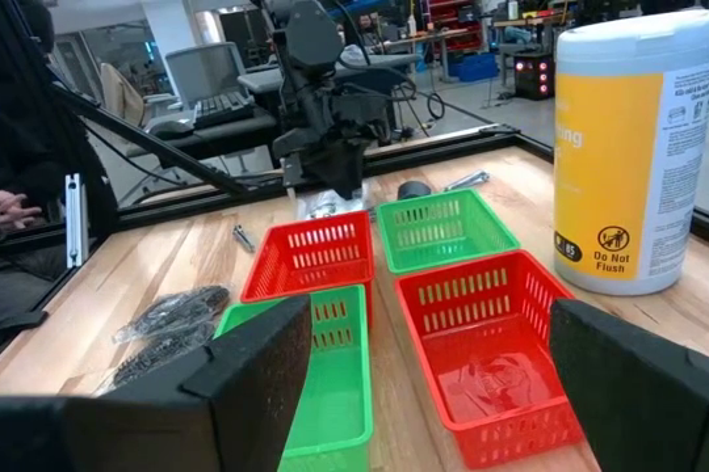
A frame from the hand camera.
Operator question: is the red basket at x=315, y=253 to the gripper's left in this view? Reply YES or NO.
YES
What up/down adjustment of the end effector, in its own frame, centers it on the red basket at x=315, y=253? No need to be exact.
down 13 cm
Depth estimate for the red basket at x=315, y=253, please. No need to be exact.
49 cm
